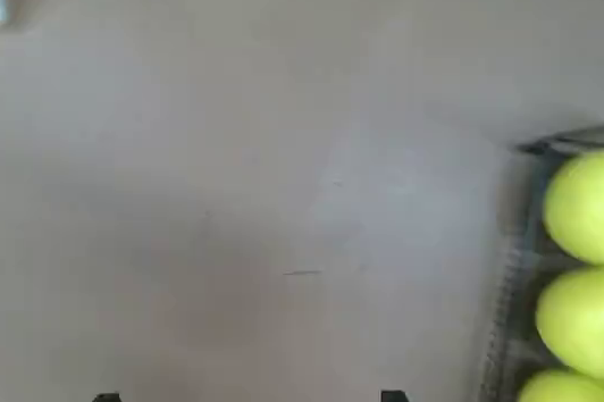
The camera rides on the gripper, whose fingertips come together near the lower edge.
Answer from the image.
To point directly at the green apple at column 592, row 209, which way does the arm need to shift in the wrist camera view, upward or downward?
A. up
B. down
A. up
How far past the fingertips, in the pointing direction, is the small round yellow-green apple at column 589, row 307?
A. 0.548 meters
B. 0.361 meters
C. 0.238 meters
C. 0.238 meters
Would a 0.13 meters advance of the TCP along its approach vector fall short of the green apple at column 592, row 209?
A. No
B. Yes
B. Yes
How far across, left or right, is the green apple at column 592, row 209 from the jaws?
A. 0.285 meters to the left
B. 0.285 meters to the right
B. 0.285 meters to the right
Left or right of the claw is the small round yellow-green apple at column 589, row 307?
A. right
B. left
A. right
